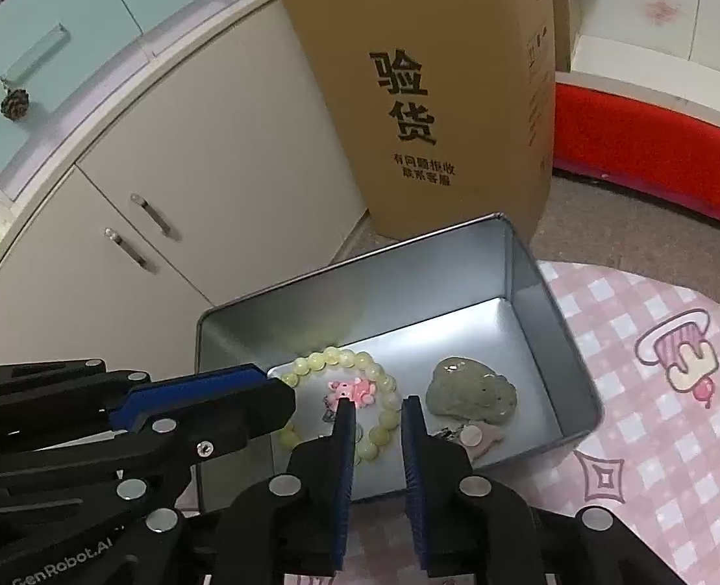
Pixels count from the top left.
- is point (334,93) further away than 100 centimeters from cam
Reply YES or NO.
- NO
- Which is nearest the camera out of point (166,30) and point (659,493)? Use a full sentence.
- In the depth comparison of point (166,30) and point (659,493), the closer one is point (659,493).
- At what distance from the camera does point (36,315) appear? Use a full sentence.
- Seen from the camera, point (36,315) lies at a depth of 47.1 centimeters.
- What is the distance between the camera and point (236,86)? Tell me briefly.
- In camera coordinates, point (236,86) has a depth of 65.8 centimeters.
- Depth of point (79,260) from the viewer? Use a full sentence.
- The distance from the camera to point (79,260) comes out to 51.8 centimeters.
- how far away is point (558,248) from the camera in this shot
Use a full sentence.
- Seen from the camera, point (558,248) lies at a depth of 100.4 centimeters.
